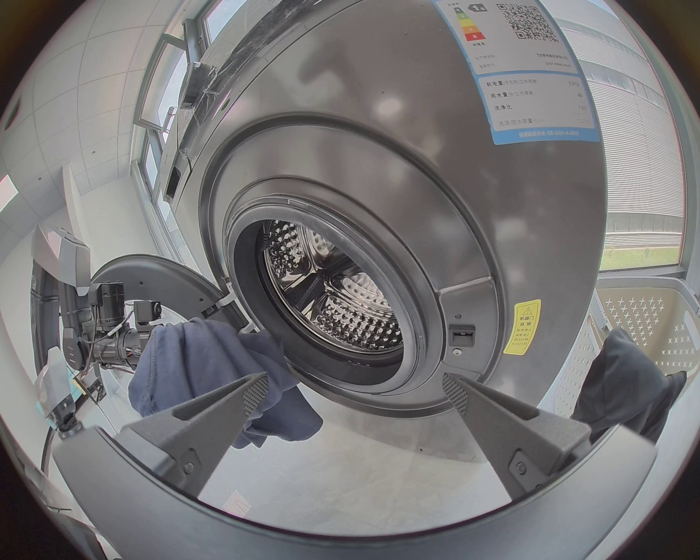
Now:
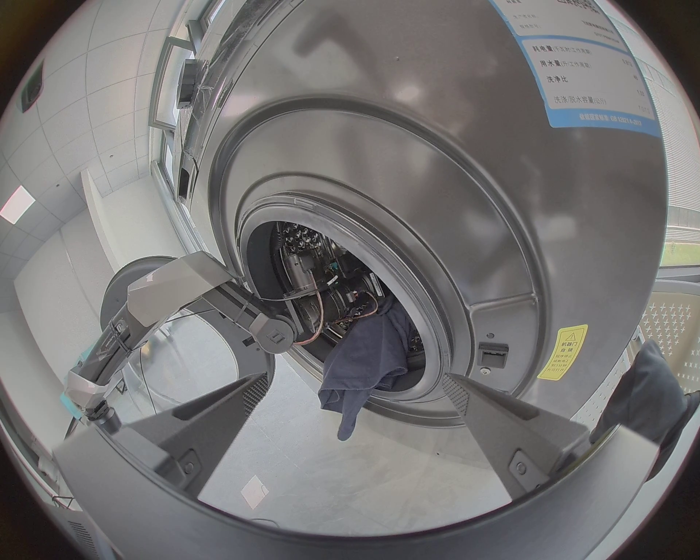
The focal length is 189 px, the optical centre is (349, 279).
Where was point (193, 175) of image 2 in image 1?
[185, 174]
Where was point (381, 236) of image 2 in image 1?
[363, 233]
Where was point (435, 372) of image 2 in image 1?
[412, 357]
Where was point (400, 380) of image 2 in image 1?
[381, 371]
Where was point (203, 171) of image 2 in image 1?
[198, 171]
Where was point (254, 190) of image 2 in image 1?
[248, 191]
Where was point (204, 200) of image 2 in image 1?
[194, 199]
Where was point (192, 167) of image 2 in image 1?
[185, 167]
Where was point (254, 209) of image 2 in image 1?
[247, 208]
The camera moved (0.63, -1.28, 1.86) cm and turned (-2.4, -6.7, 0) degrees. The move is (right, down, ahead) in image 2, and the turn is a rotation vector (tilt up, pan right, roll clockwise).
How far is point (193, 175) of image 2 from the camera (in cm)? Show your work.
In image 1: (185, 174)
Lens distortion: too large to triangulate
Depth ≈ 20.3 cm
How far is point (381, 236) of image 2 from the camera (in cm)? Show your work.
In image 1: (363, 233)
Lens distortion: small
Corrected for the turn = (363, 233) rotated by (2.4, 6.7, 0) degrees = (386, 224)
Disparity in y = 224 - 236 = -12 px
Pixels from centre = 224 - 279 = -55 px
Depth = (focal length * move down - pixels from centre * move ahead) / disparity = (189 * (-1.28) - (-55) * 1.86) / (-12) = (-241.92 - (-102.3)) / (-12) = -139.62 / (-12) = 11.6 cm
